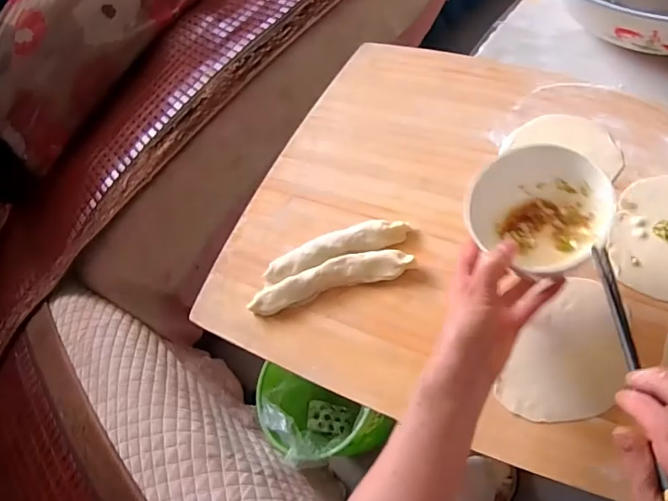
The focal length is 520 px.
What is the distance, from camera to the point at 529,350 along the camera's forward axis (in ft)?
1.59

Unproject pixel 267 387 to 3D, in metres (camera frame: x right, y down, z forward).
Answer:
(-0.120, 0.222, 0.854)

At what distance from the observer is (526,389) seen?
1.525 feet

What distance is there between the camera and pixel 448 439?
36.6 centimetres

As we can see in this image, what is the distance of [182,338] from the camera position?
1072 mm

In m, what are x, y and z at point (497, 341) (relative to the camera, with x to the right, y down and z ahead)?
(0.130, 0.073, 0.397)

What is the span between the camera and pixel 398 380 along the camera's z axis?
534 mm

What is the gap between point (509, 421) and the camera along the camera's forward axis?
456mm

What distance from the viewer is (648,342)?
17.14 inches

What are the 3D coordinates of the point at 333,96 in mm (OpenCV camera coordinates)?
(-12, -227, 757)

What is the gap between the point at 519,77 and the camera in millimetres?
663

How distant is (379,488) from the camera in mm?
358
